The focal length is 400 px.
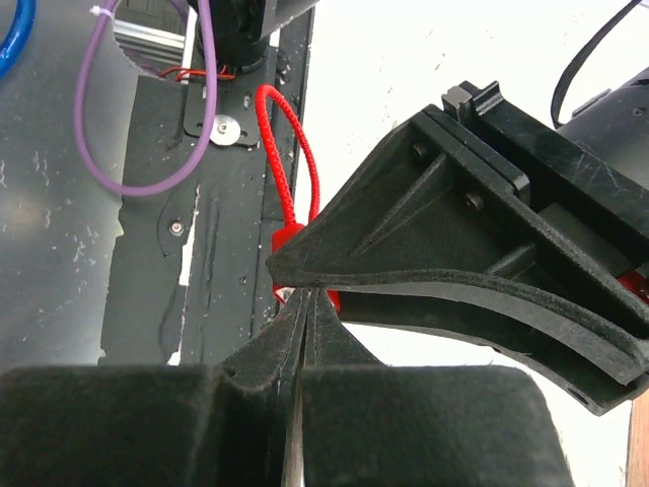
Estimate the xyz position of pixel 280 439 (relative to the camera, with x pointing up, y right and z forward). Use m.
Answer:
(-0.028, -0.007, 0.057)

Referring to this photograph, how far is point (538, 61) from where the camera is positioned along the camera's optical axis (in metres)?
0.51

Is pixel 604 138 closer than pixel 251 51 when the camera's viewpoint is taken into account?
Yes

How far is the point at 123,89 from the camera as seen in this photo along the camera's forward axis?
1.142 feet

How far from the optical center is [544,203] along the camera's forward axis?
122 millimetres

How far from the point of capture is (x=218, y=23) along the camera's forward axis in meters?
0.31

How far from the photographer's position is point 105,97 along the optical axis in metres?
0.34

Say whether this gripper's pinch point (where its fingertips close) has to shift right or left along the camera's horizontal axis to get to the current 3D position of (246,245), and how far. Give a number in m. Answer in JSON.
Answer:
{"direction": "left", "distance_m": 0.069}

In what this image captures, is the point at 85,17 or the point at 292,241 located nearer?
the point at 292,241

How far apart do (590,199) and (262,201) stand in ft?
1.03

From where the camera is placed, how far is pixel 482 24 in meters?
0.49

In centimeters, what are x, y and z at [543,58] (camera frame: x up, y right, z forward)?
(24.5, 28.3, 51.5)

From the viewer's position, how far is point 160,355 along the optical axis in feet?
1.10

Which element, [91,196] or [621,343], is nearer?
[621,343]

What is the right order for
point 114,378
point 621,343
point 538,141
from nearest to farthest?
point 114,378, point 621,343, point 538,141

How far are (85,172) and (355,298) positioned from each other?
0.926 ft

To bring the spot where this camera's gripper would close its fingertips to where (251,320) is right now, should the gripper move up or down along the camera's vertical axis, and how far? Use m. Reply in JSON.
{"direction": "down", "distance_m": 0.049}

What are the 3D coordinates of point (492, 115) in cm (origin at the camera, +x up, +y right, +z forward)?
(4.2, 5.4, 12.9)

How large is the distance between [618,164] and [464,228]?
46 millimetres

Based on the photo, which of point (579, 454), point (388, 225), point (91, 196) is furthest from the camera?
point (579, 454)

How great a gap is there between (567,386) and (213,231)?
0.30m

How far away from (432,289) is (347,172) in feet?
0.98

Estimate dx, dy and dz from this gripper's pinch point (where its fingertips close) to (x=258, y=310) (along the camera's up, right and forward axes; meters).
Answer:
(-0.041, -0.059, 0.224)

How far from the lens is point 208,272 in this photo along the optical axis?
358mm

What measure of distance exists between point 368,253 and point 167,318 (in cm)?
25.9

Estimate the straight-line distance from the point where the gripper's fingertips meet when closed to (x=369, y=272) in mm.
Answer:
26

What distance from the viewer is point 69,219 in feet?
1.07
